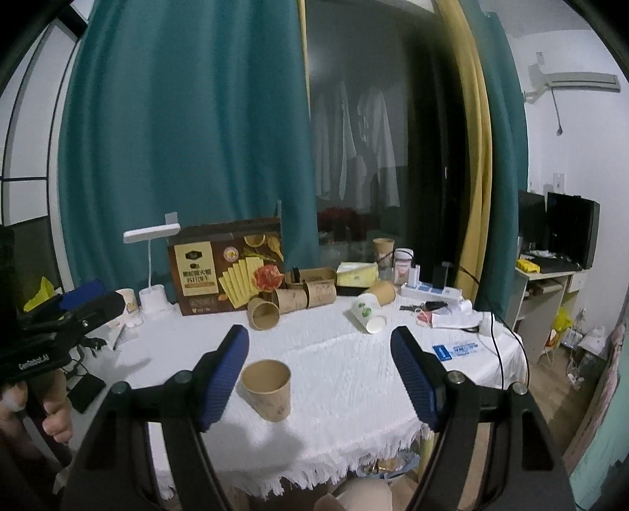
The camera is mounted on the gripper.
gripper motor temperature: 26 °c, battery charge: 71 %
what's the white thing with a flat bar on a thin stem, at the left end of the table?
lamp
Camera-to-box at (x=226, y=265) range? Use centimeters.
63.6 centimetres
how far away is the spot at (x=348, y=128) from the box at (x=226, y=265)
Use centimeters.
97.9 centimetres
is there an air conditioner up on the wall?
yes, at the upper right
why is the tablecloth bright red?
it's not red, it's white
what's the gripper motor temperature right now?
the gripper motor is at 26 °c.
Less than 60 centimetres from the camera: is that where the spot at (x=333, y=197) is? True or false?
false
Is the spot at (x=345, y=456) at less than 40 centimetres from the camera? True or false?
true
